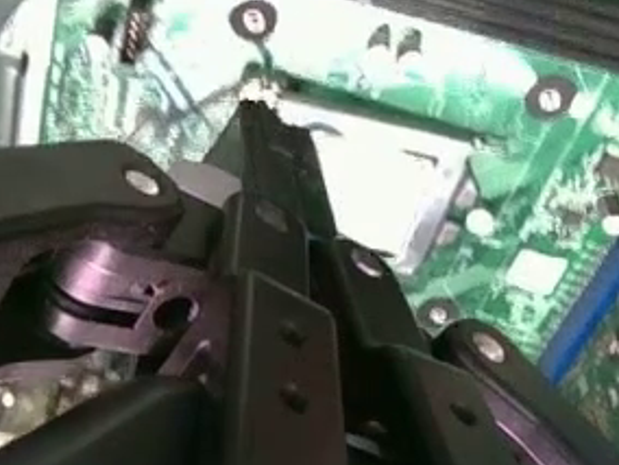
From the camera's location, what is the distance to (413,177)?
0.231 metres

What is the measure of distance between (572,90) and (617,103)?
0.040 ft

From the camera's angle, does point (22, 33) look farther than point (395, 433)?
Yes

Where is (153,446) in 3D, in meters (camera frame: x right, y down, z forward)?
(-0.014, 0.020, 0.079)

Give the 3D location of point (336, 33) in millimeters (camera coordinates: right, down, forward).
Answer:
(6, -49, 213)

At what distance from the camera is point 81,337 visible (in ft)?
0.358

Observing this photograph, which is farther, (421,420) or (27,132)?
(27,132)

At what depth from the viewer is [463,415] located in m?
0.099

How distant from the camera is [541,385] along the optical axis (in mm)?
123

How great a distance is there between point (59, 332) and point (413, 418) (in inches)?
1.79

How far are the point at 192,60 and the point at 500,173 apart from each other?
0.086m

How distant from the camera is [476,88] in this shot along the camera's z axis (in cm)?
22.0

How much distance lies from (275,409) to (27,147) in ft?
0.160

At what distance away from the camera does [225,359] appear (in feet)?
0.289

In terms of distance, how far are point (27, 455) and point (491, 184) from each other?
18.3 cm

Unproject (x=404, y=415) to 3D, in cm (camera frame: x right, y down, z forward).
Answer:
(1.0, 2.0, 9.7)

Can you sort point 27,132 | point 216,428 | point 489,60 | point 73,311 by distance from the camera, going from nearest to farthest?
point 216,428, point 73,311, point 489,60, point 27,132

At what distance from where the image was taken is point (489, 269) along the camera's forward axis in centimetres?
25.4

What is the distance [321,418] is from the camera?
8.4cm

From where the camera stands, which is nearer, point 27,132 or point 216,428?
point 216,428

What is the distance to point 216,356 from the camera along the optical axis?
91 millimetres

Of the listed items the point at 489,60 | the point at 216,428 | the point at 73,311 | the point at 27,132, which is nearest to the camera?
the point at 216,428

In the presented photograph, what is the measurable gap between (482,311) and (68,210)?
18.5 centimetres
